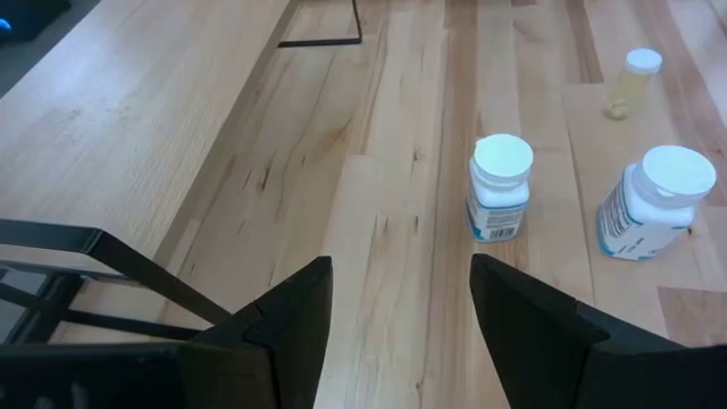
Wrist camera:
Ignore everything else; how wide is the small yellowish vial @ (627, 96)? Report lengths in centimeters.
2.8

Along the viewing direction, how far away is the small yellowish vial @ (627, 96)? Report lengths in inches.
13.1

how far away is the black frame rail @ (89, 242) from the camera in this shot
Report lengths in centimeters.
14.2

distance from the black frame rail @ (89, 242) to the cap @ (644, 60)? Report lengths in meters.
0.407

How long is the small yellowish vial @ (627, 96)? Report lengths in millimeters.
66

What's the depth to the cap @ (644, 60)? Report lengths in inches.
12.2

